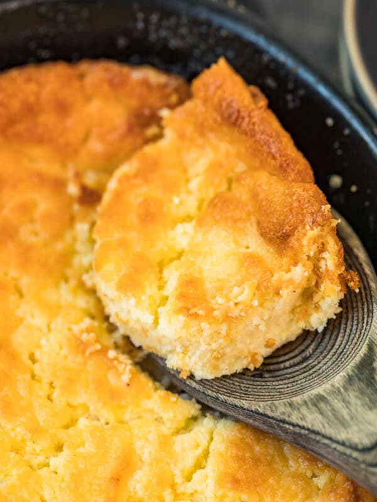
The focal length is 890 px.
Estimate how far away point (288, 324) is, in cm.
23.2
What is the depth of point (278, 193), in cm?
23.4
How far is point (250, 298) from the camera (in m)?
0.223
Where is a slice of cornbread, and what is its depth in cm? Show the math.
Pixel: (217, 235)
Edge pixels: (215, 376), (222, 59)
Size in pixels = sqrt((222 - 215)**2 + (376 - 59)**2) = 317 px
Real size ~ 8.5 cm
Distance from the camera = focal length * real size / size in pixels = 890 * 8.5 / 317 = 23.9 cm
